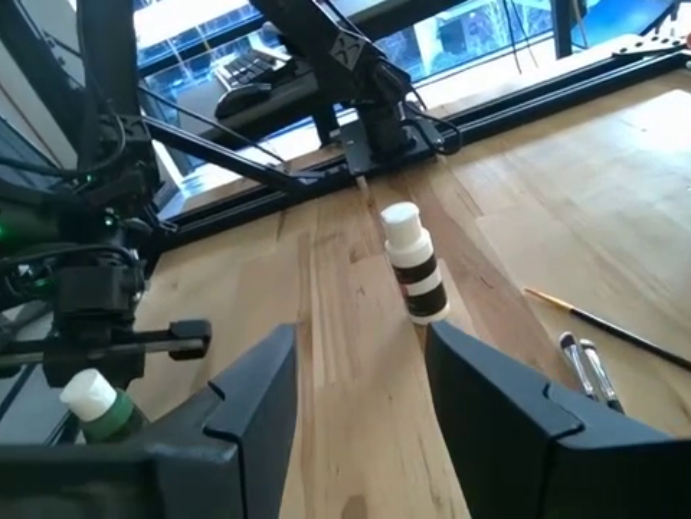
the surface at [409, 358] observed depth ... 35.8 centimetres.
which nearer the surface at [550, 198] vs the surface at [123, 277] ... The surface at [123, 277].
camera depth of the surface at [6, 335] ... 33.2 centimetres.
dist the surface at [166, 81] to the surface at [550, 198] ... 353.9 centimetres.
